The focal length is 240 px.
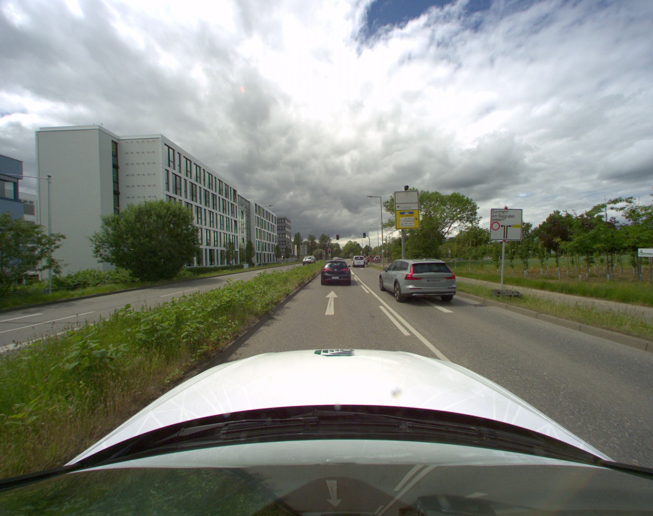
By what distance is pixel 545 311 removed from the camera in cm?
577

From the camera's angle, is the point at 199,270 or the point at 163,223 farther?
the point at 199,270

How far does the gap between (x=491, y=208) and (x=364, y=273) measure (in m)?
16.4

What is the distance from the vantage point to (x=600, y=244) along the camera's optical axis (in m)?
15.1

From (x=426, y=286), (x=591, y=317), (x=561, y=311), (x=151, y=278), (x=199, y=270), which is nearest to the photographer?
(x=591, y=317)

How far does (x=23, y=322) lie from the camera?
6885 millimetres

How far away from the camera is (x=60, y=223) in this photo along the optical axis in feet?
100

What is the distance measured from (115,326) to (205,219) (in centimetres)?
4538

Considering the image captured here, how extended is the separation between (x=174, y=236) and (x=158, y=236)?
1.00 m

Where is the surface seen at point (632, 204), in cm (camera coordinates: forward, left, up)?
(1560, -1925, 326)

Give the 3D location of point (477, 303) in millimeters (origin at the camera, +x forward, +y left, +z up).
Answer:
(7837, -4691, -1483)

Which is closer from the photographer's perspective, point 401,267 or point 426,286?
point 426,286

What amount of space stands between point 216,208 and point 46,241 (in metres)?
39.3

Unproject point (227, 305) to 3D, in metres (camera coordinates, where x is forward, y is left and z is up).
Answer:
(5.06, 2.16, -1.00)

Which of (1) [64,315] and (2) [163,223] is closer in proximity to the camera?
(1) [64,315]

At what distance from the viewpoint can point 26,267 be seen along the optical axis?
33.4 ft

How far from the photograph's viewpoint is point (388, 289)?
9764 millimetres

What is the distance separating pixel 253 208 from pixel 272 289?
6606 centimetres

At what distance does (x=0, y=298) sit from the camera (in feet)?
31.0

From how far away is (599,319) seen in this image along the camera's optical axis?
15.7 ft

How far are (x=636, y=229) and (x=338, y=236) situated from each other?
43875 millimetres

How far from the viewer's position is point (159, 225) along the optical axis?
15886 mm

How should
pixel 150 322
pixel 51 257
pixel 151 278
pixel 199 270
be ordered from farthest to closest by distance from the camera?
pixel 199 270 > pixel 151 278 > pixel 51 257 > pixel 150 322
